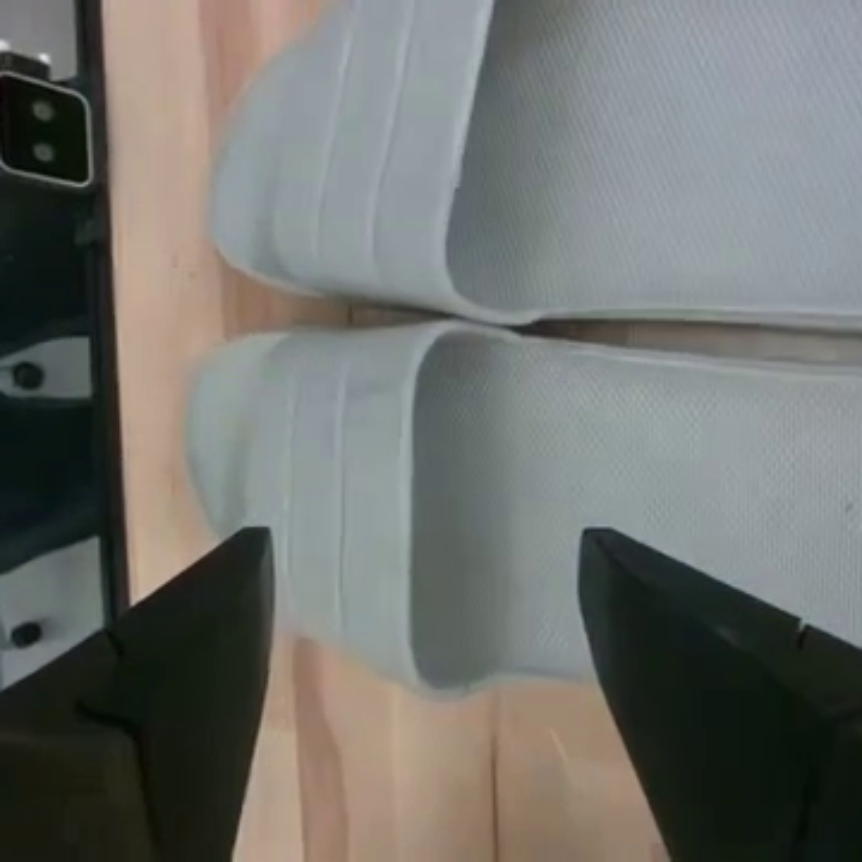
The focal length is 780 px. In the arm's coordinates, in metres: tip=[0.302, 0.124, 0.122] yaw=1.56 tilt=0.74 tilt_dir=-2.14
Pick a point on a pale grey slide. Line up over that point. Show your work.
Pale grey slide: pixel (798, 164)
Where the gripper would land: (687, 500)
Offset right in the image: about 0.026 m
Offset up in the image: about 0.079 m
Image right, in the arm's axes = (cos(yaw), sin(yaw)) = (cos(1.56), sin(1.56)) = (0.011, 1.000)
Image up, in the arm's axes = (-sin(yaw), cos(yaw)) = (-1.000, 0.011)
Move = offset right * image right + offset up * image up = 0.026 * (0.011, 1.000) + 0.079 * (-1.000, 0.011) = (-0.079, 0.027) m
Goal = tip + move = (0.302, 0.124) + (-0.079, 0.027) = (0.223, 0.151) m
Length of the move = sqrt((-0.079)^2 + 0.027^2) = 0.083 m
Lined up before moving (within 0.02 m)? 0.083 >= 0.02, so no
